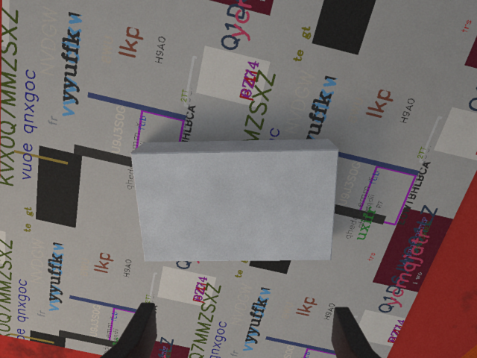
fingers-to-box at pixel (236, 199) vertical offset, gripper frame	0.016 m up
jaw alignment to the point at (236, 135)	0.007 m left, 0.054 m up
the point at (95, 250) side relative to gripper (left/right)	left
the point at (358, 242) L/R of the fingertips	right
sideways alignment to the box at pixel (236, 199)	0.006 m left
